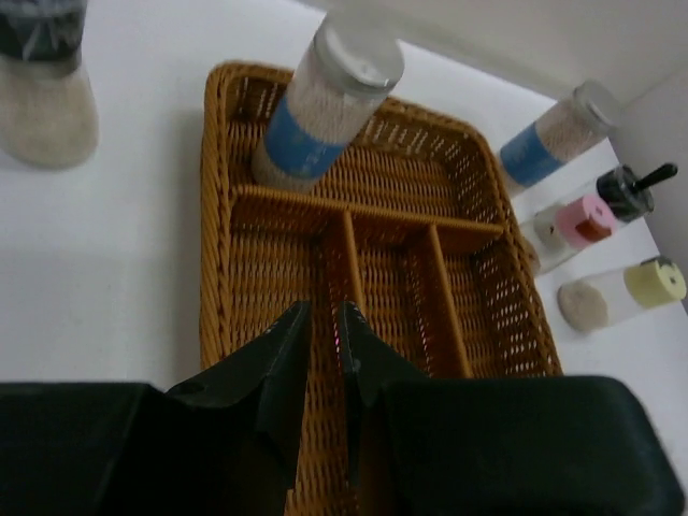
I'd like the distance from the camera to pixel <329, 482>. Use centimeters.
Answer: 29cm.
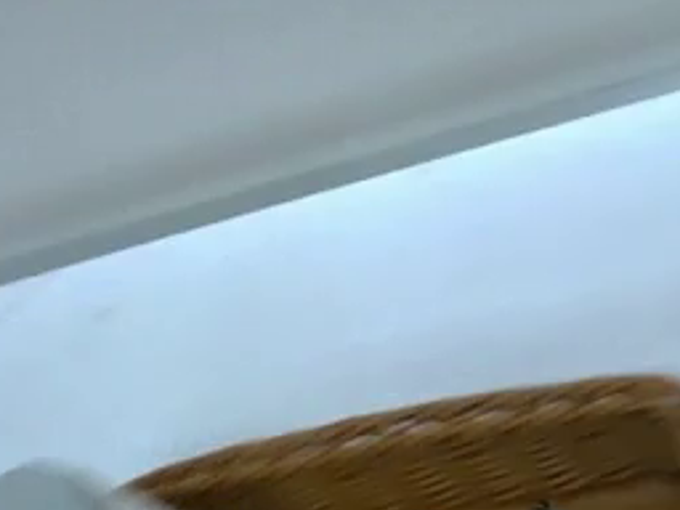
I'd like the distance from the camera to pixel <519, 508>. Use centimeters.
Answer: 42cm.
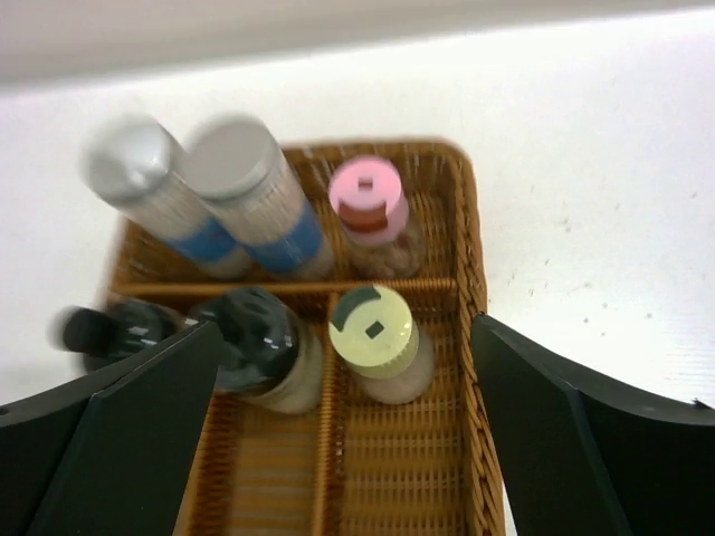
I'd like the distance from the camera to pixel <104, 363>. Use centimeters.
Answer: 25cm.
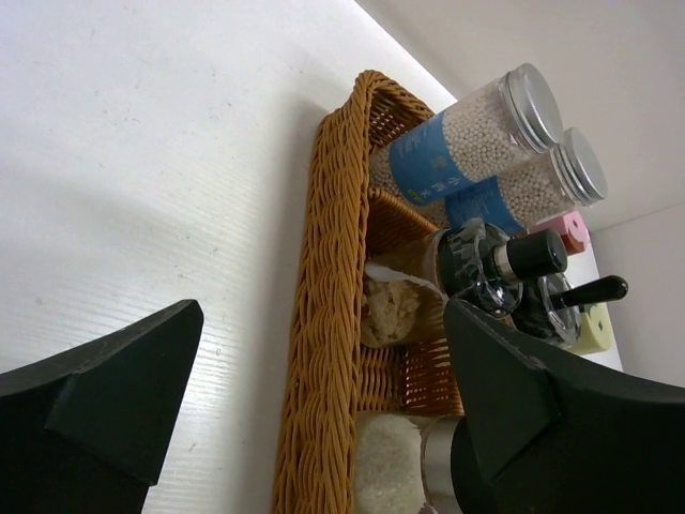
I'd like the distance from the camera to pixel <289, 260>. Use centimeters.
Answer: 29cm.
